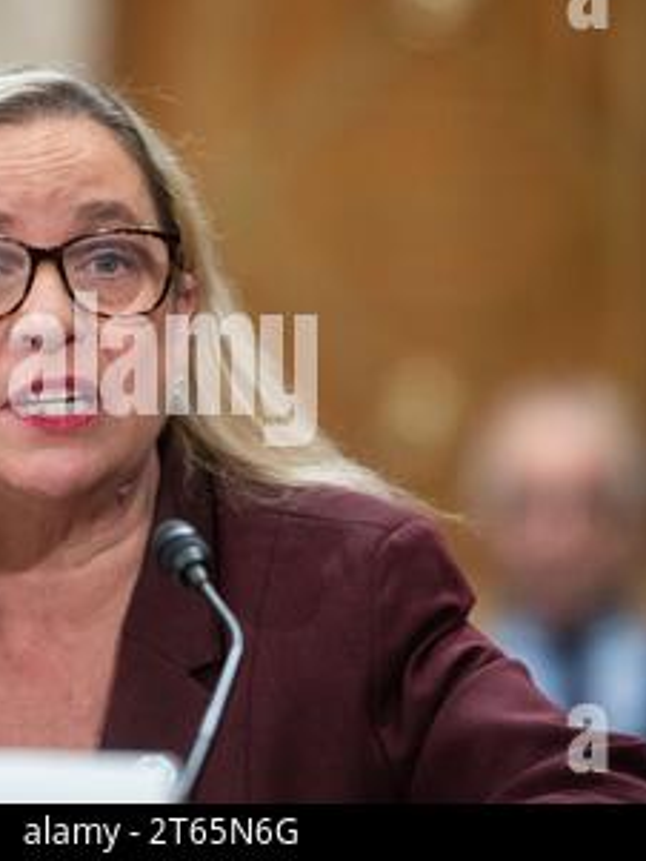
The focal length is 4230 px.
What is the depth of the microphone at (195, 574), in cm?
389.5
